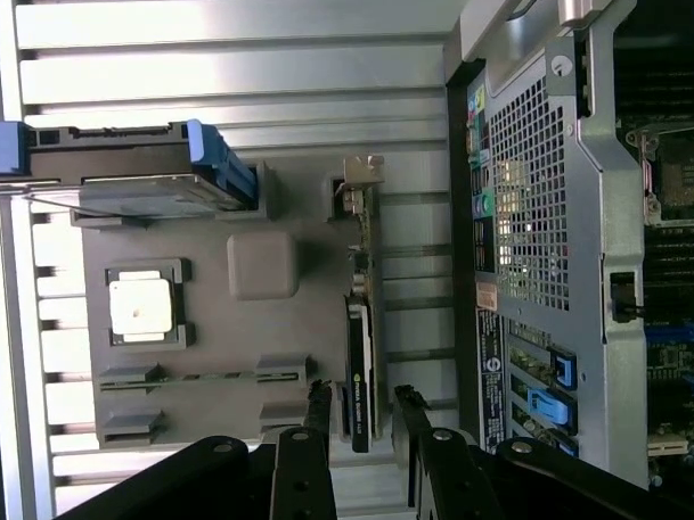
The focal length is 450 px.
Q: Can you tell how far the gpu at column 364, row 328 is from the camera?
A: Approximately 10.1 inches
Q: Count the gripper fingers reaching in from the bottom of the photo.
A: There are two gripper fingers.
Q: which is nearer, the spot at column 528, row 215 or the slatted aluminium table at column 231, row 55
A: The spot at column 528, row 215
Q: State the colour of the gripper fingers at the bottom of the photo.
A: The gripper fingers are black.
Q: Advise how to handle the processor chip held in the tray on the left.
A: Hold it gently by its edges.
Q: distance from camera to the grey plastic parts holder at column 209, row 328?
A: Approximately 12.9 inches
